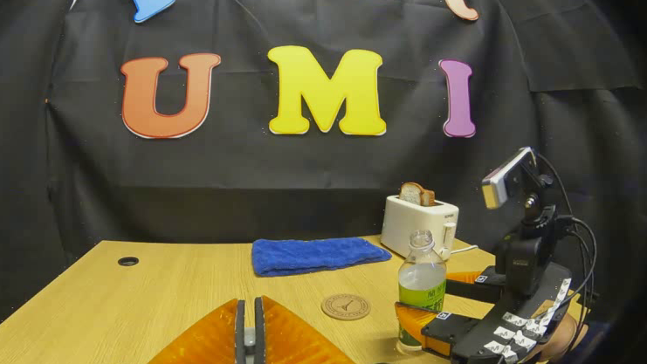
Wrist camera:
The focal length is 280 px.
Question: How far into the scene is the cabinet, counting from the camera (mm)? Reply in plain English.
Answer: The camera can't see the cabinet from here.

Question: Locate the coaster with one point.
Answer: column 345, row 306

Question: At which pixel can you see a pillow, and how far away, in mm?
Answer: I can't answer that: there isn't a pillow in the photo.

